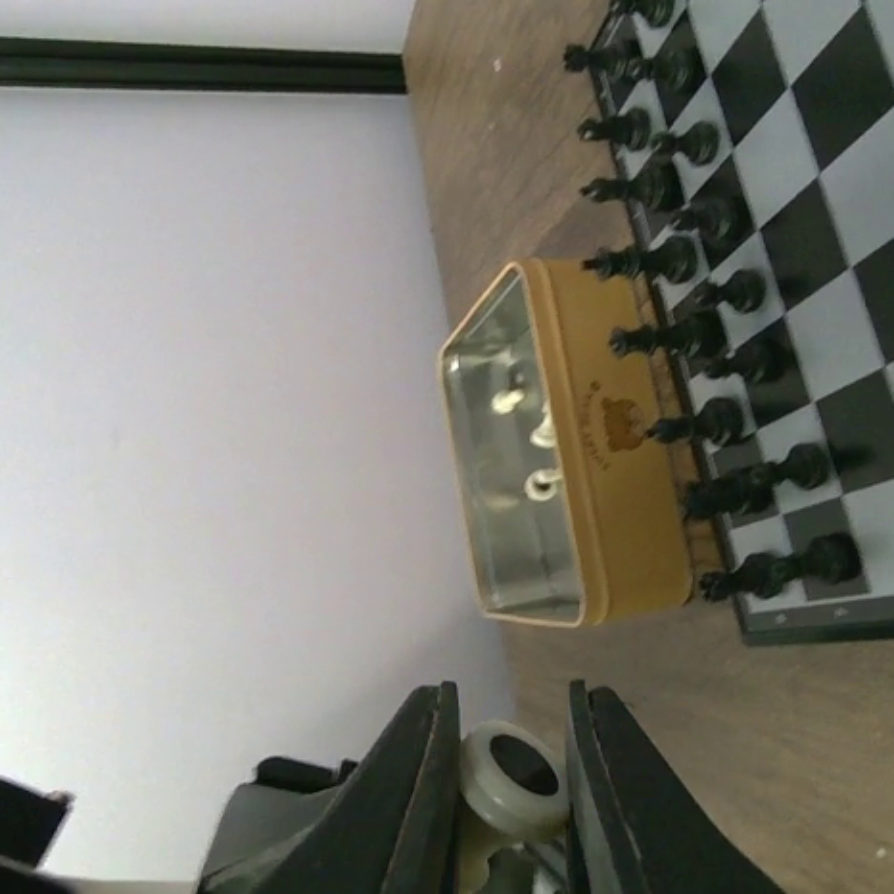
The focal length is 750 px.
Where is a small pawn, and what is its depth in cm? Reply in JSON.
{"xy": [716, 423], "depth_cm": 27.9}
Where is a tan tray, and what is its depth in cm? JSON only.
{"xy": [584, 557], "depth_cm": 34.1}
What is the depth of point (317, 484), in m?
0.694
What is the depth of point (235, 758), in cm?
63.5
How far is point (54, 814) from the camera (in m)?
0.157
